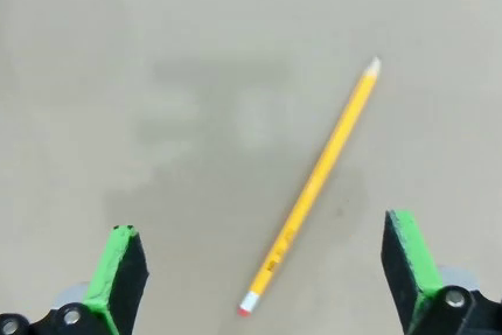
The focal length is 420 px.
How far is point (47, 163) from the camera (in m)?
0.236
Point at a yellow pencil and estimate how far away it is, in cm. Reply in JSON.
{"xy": [312, 185], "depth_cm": 25.8}
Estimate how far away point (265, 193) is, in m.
0.256
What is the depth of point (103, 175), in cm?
24.1
